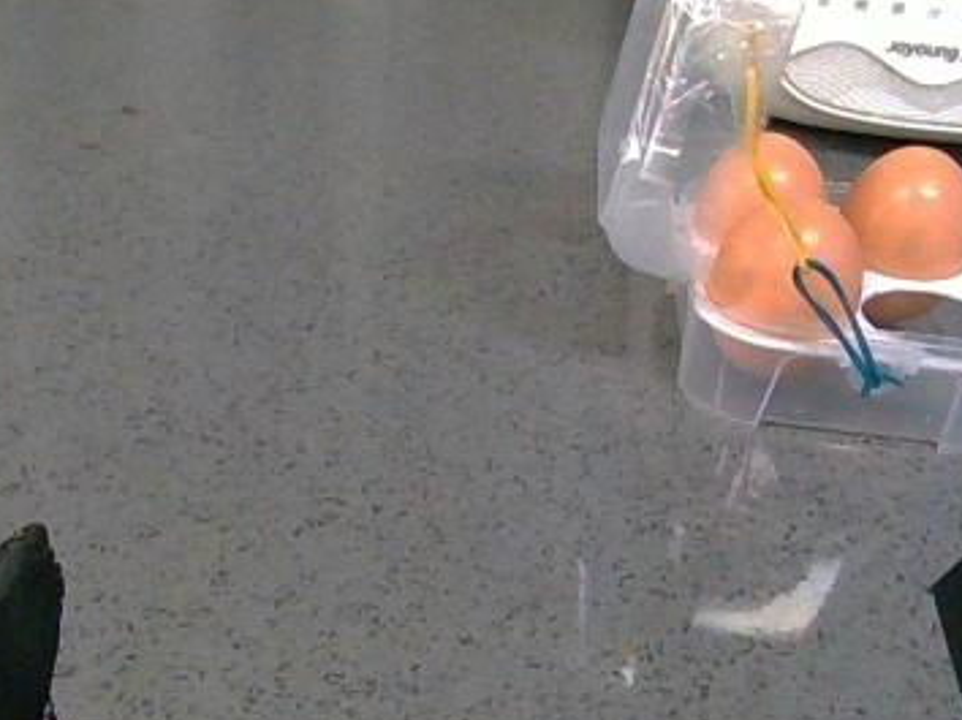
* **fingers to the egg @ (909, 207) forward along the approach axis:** 238 mm
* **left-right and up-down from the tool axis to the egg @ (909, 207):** 151 mm right and 65 mm down
